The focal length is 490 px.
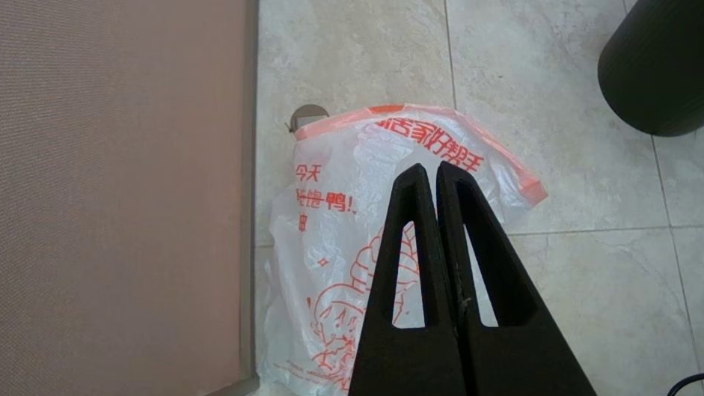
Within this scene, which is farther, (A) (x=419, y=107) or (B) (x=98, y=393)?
(A) (x=419, y=107)

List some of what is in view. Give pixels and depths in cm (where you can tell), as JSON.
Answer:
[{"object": "full trash bag", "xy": [333, 211], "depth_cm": 49.1}, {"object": "bin", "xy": [675, 69], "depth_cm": 57.8}, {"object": "pink wall", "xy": [78, 150]}]

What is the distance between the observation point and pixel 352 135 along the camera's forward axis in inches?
19.96

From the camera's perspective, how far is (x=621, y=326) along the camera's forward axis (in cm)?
64.8

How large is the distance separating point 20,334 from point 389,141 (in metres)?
0.35

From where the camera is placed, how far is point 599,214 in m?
0.69

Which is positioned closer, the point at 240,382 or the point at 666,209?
the point at 240,382

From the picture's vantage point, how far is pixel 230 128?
24.19 inches

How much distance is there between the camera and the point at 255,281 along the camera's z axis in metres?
0.62

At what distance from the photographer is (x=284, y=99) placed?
73.6 cm

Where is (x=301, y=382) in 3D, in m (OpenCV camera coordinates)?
(-0.053, 0.197, 0.522)

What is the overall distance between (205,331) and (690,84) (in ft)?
2.10

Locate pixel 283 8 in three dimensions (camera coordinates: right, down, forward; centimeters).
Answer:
(-10.8, -29.8, 78.1)

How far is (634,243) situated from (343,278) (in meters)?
0.46

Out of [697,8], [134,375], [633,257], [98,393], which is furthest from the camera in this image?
[633,257]

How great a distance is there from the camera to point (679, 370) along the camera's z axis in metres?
0.63

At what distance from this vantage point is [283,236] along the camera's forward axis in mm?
534

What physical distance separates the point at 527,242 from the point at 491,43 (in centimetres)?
32.6
